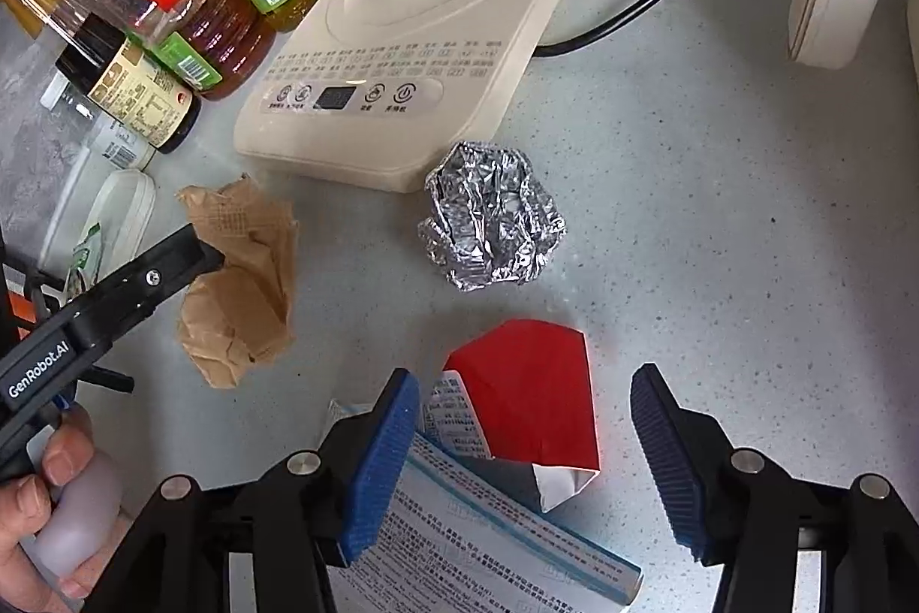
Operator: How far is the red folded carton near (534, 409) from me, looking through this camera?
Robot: 12.2 cm
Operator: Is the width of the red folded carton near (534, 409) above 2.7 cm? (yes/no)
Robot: yes
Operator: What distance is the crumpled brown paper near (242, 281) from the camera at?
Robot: 13.0 cm
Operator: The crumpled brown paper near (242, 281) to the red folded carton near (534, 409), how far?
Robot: 10.0 cm
